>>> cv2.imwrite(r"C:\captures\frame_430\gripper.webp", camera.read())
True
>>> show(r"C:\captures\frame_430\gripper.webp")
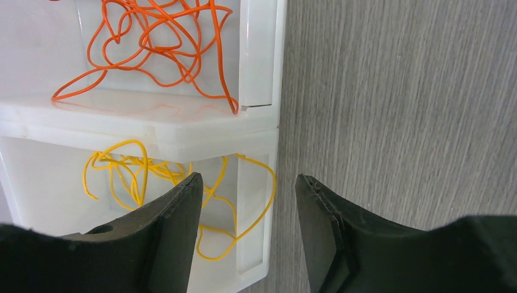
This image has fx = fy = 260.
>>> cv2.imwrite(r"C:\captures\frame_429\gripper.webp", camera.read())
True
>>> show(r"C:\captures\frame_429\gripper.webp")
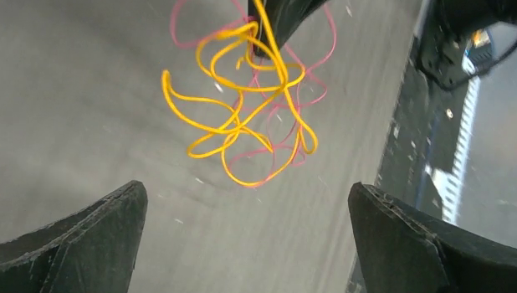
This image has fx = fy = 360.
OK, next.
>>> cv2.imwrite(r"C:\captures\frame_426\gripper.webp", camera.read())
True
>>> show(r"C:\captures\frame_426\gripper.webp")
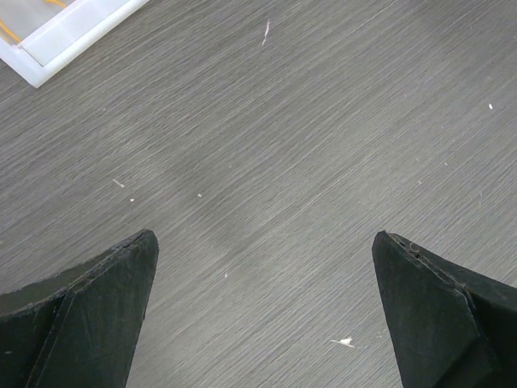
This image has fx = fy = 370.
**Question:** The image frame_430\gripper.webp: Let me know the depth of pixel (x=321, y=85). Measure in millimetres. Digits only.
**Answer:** 180

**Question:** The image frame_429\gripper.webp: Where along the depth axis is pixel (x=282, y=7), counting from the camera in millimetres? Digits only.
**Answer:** 173

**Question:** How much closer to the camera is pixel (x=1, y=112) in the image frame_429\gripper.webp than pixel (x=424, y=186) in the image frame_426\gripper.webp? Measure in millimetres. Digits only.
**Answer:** 119

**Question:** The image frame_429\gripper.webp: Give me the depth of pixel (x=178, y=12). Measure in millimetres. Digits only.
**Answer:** 302

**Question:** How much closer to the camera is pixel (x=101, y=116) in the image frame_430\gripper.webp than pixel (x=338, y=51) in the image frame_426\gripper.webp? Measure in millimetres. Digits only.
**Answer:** 203

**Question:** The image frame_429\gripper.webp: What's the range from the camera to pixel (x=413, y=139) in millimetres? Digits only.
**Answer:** 412

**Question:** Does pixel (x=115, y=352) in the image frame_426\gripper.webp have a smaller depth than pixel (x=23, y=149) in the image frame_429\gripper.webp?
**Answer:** Yes

